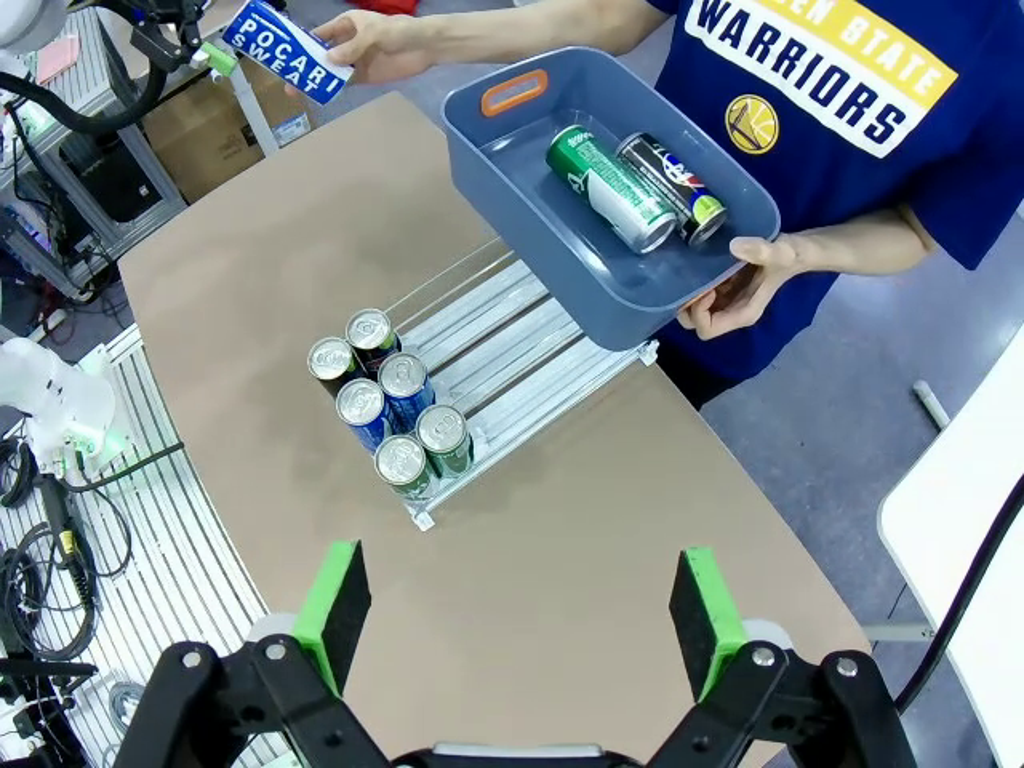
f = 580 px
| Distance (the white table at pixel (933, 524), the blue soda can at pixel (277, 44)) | 39.6 inches |
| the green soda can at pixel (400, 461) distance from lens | 22.3 inches |
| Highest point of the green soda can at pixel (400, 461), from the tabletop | 5.6 inches |
